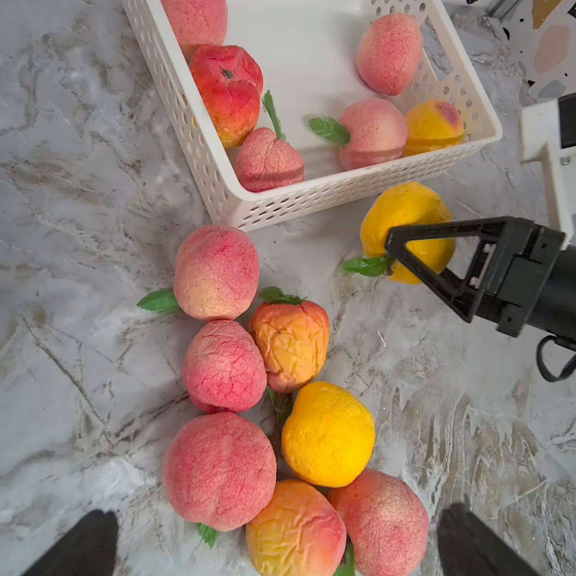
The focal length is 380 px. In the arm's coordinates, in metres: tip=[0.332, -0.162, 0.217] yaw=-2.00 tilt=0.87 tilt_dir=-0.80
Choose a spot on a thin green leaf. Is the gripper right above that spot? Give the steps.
Thin green leaf: at (326, 126)
Going straight down, the gripper lands at: (175, 481)
Gap right in the image ≈ 0.128 m
Gap up in the image ≈ 0.312 m
Image right, in the arm's axes = (cos(yaw), sin(yaw)) = (cos(-2.00), sin(-2.00)) = (-0.416, -0.909)
Image up, in the arm's axes = (-sin(yaw), cos(yaw)) = (0.909, -0.416)
Move = gap right · image right + gap up · image up = 0.128 · (-0.416, -0.909) + 0.312 · (0.909, -0.416) = (0.230, -0.246) m
Goal = tip + move = (0.332, -0.162) + (0.230, -0.246) = (0.562, -0.408) m
Distance to move = √(0.230² + (-0.246)²) = 0.337 m
Lined up (within 0.02 m)? 0.337 ≥ 0.02, so no
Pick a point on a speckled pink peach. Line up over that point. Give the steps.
Speckled pink peach: at (222, 365)
Going straight down, the gripper lands at: (175, 481)
Gap right in the image ≈ 0.022 m
Gap up in the image ≈ 0.065 m
Image right, in the arm's axes = (cos(yaw), sin(yaw)) = (cos(-2.00), sin(-2.00)) = (-0.416, -0.909)
Image up, in the arm's axes = (-sin(yaw), cos(yaw)) = (0.909, -0.416)
Move = gap right · image right + gap up · image up = 0.022 · (-0.416, -0.909) + 0.065 · (0.909, -0.416) = (0.050, -0.047) m
Goal = tip + move = (0.332, -0.162) + (0.050, -0.047) = (0.382, -0.209) m
Distance to move = √(0.050² + (-0.047)²) = 0.069 m
Lined up already (within 0.02 m)? 0.069 ≥ 0.02, so no
